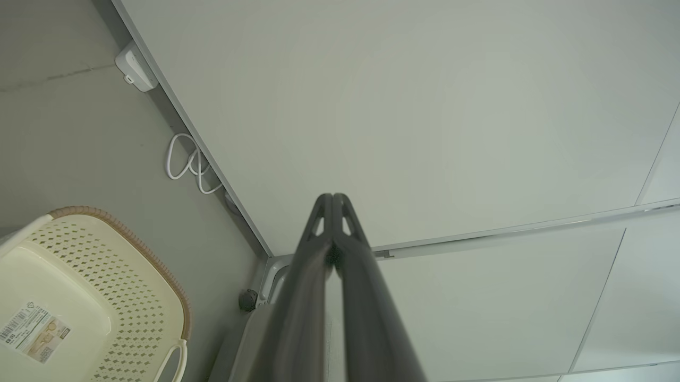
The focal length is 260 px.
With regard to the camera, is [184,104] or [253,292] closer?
[184,104]

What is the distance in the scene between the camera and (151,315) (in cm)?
44.4

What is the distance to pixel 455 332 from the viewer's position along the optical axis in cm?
115.1

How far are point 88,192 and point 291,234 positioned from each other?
0.54 m

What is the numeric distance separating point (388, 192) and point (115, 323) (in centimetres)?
66.9

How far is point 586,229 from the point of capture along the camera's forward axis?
77.6 cm

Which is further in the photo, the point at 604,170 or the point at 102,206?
the point at 604,170

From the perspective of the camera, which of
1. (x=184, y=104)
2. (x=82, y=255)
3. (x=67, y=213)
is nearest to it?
(x=67, y=213)

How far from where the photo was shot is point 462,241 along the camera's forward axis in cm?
86.1

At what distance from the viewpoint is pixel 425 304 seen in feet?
3.46

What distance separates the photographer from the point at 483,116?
618 millimetres

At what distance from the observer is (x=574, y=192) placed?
72.1cm

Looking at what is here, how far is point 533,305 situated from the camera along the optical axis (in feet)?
3.28

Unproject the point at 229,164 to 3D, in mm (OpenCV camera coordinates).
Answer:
(-312, -54, 730)

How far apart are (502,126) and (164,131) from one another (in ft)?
2.82

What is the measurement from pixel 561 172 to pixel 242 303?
1.02 metres

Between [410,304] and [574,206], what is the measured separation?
669 mm

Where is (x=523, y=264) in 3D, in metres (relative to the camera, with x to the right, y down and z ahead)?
(0.633, 0.282, 0.883)

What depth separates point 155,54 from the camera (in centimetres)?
57.0

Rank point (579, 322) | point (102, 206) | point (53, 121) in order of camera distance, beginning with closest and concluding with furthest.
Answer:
point (53, 121) → point (102, 206) → point (579, 322)

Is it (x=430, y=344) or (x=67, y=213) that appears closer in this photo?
(x=67, y=213)

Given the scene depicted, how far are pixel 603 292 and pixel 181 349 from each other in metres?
1.36

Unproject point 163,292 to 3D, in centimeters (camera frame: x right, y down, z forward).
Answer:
(-30.3, 18.7, 43.3)
